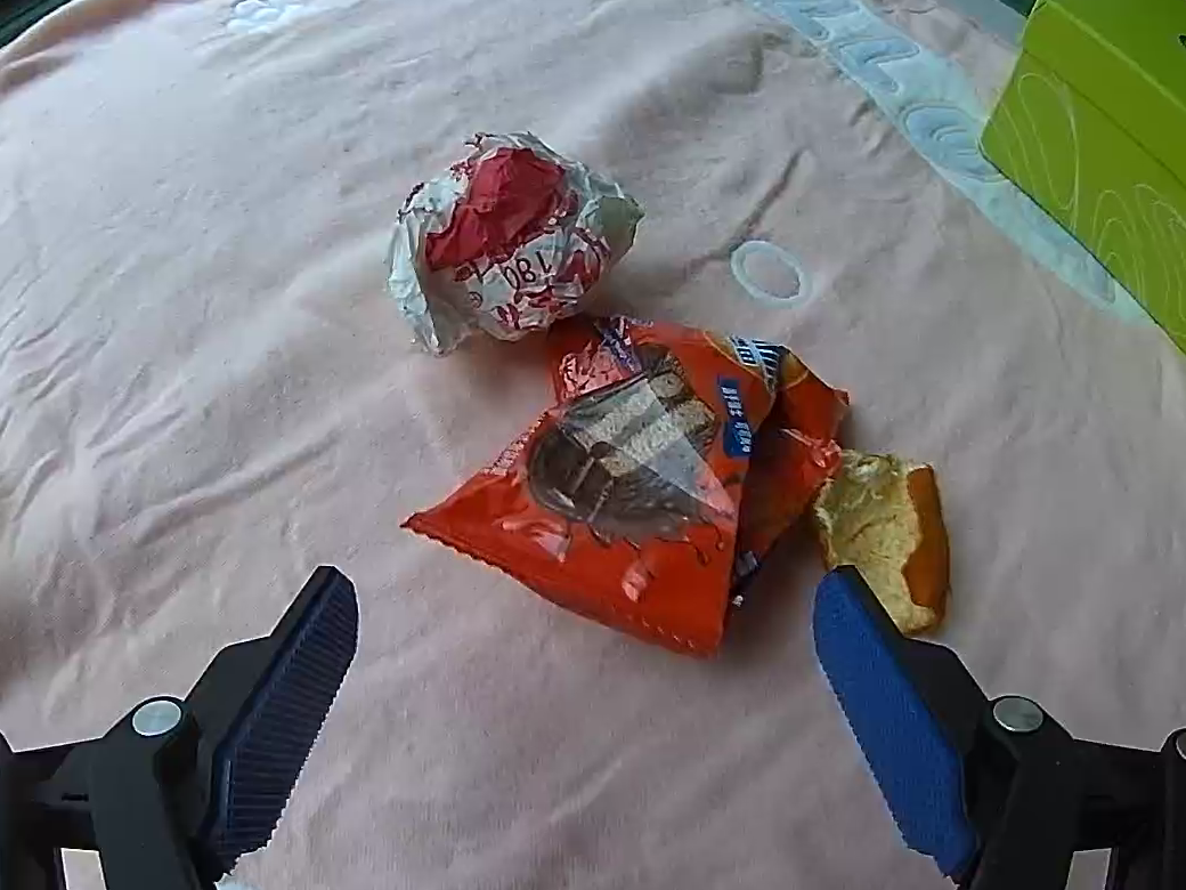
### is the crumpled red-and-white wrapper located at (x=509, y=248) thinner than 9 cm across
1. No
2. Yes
2

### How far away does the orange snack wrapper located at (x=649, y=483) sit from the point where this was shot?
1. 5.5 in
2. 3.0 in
1

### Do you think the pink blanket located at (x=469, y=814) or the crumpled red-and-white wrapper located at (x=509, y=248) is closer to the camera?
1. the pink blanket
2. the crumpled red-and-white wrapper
1

